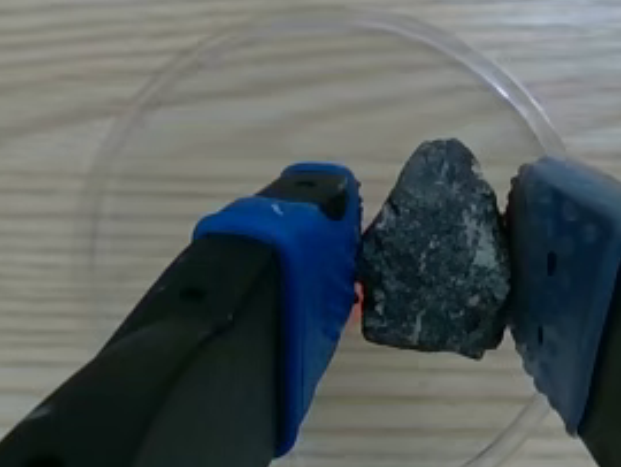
nearer the camera, the spot at [309, 185] or the empty petri dish near [164, 125]	the spot at [309, 185]
the spot at [557, 189] camera depth	12 cm
